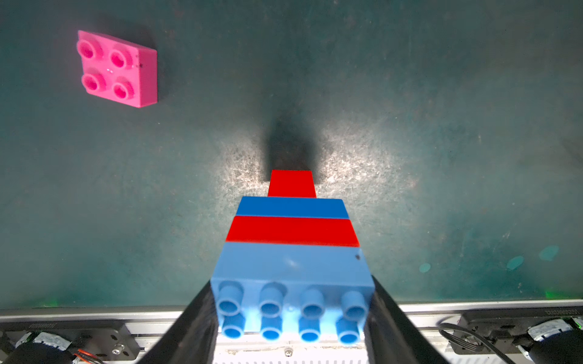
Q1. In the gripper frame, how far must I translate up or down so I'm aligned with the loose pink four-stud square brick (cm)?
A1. Up: 8.7 centimeters.

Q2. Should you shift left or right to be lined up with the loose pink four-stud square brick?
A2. Left.

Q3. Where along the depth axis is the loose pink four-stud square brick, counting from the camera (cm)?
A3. 11.6 centimeters.

